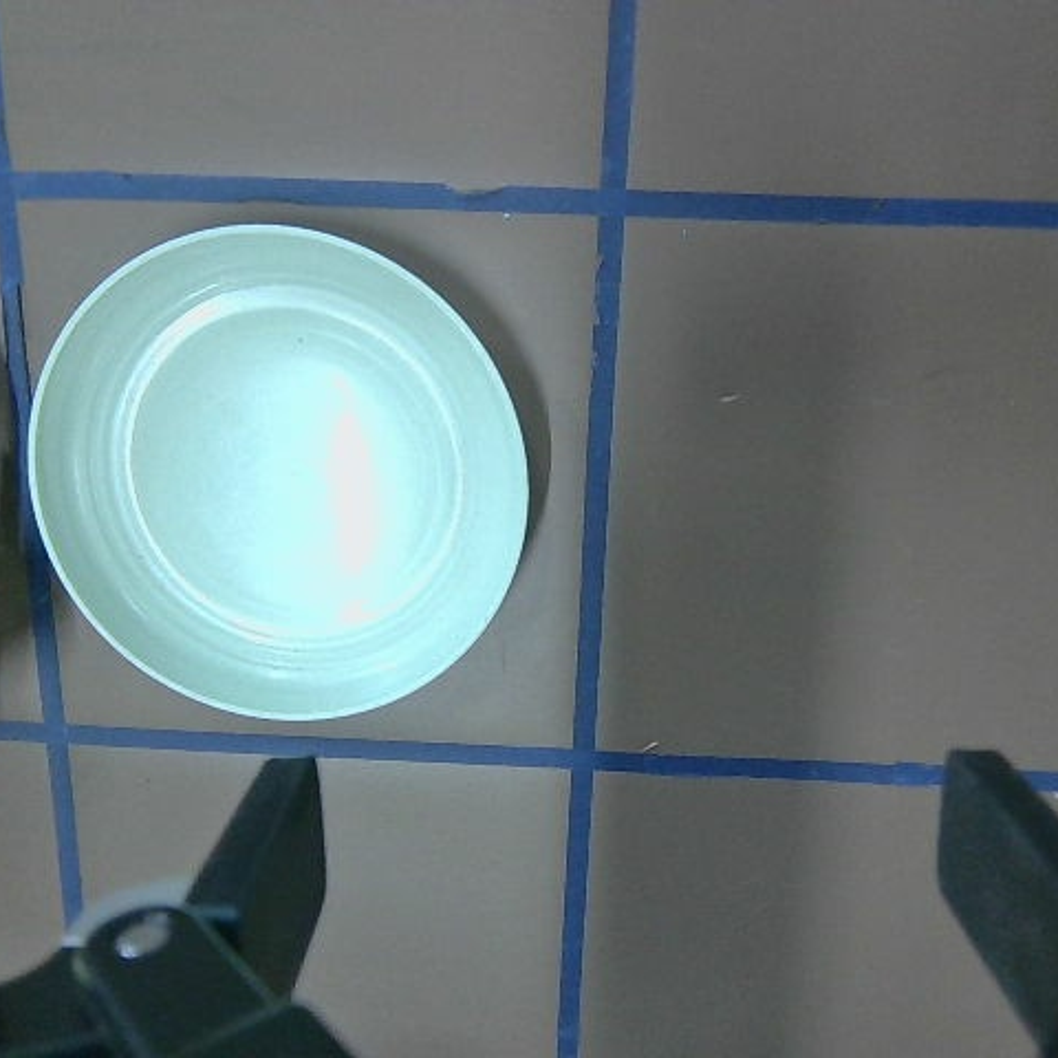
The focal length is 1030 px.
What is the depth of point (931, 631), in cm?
43.2
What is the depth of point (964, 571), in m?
0.42
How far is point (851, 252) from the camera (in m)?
0.39
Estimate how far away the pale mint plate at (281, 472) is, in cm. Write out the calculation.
Real size ~ 19.3 cm
Edge pixels: (29, 471), (525, 471)
Apparent size = 525 - 29 = 496 px
Distance from the camera = focal length * real size / apparent size = 1030 * 19.3 / 496 = 40.1 cm
